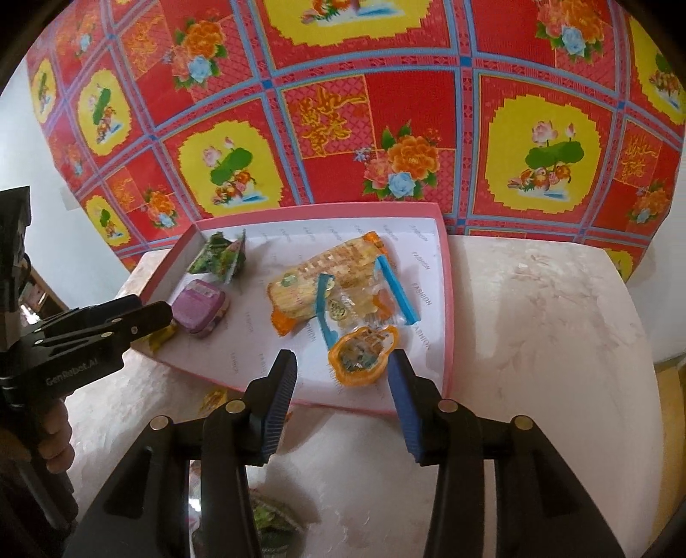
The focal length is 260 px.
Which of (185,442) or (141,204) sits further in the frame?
(141,204)

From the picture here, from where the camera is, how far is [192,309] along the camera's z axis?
20.3cm

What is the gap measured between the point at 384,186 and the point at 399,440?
0.641 feet

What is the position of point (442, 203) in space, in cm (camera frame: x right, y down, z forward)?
(8.9, -7.6, 21.7)

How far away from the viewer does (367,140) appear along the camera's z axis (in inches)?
7.32

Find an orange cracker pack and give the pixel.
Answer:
[302,289]

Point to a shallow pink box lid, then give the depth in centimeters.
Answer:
(446,301), 15.9 centimeters

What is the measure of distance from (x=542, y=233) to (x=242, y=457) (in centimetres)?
29.3

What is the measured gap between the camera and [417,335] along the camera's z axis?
0.559ft

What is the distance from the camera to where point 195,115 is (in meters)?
0.176

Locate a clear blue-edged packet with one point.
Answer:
[365, 307]

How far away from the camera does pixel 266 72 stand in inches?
5.75

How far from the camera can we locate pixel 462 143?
16.8cm

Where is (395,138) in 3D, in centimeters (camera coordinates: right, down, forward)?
(4.0, -11.6, 18.0)

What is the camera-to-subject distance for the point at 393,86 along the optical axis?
0.146 metres

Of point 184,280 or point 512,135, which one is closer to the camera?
point 512,135

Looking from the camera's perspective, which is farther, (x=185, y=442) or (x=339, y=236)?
(x=339, y=236)

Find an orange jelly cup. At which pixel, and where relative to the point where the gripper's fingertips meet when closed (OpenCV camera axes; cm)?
(362, 356), offset (1.0, 0.4, 2.0)

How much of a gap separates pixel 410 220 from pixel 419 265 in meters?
0.047

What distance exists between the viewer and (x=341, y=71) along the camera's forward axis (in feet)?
0.468

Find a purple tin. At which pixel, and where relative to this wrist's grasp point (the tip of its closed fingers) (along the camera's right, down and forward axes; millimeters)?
[200, 311], offset (-123, -16, 70)

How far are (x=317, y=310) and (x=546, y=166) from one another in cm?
22.2
